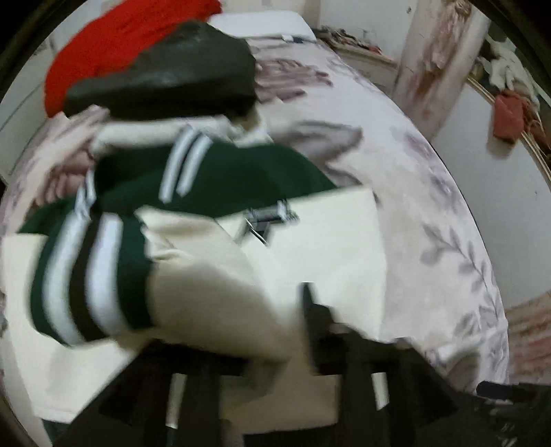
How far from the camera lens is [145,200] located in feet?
0.636

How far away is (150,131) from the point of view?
0.652 ft

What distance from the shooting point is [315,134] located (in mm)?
332

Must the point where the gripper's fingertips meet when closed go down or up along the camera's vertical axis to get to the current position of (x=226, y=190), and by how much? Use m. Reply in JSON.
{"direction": "up", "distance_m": 0.080}

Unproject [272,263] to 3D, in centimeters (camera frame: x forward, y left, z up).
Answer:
(18.6, 0.5, -2.6)

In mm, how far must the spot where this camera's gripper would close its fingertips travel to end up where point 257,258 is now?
60

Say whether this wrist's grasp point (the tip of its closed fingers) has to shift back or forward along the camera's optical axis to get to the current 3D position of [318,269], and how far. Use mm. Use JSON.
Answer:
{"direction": "forward", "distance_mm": 55}

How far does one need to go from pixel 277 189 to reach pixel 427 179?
1.043ft

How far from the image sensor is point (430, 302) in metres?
0.200

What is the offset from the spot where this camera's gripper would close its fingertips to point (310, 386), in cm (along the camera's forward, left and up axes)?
(0.6, -2.6, -8.9)

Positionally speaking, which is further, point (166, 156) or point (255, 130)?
point (255, 130)

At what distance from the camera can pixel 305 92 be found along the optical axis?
407 mm

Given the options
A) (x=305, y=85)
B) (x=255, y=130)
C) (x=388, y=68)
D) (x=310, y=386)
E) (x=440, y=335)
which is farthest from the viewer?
(x=388, y=68)

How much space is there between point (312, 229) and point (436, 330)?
0.668 feet

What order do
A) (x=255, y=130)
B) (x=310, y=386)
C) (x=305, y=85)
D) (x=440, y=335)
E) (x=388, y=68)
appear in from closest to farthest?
(x=310, y=386) < (x=440, y=335) < (x=255, y=130) < (x=305, y=85) < (x=388, y=68)

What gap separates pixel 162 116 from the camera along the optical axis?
7.84 inches

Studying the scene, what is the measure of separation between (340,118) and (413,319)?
380 millimetres

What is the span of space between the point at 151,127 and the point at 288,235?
208 millimetres

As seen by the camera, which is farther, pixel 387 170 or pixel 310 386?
pixel 387 170

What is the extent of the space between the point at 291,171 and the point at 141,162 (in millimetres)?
180

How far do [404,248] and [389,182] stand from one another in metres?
0.124

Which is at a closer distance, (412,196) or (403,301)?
(403,301)

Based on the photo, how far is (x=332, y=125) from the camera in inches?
13.86

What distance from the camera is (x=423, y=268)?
22.4 centimetres

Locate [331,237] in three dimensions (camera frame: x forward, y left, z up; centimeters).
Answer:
(20.1, -5.1, -0.4)

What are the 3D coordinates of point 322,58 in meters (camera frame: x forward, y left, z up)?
(0.582, -0.168, 0.669)

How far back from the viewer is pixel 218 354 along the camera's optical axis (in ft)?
0.239
